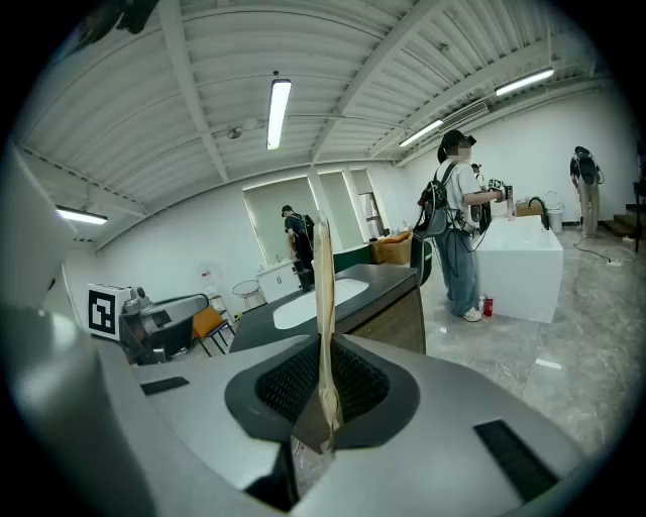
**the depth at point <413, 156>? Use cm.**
372.1 cm

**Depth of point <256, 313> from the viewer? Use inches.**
29.8 in

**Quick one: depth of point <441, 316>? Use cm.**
121.6 cm

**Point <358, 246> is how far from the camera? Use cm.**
351.6 cm

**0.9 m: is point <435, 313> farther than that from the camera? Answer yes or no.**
yes

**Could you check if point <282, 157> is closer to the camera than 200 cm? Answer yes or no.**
no

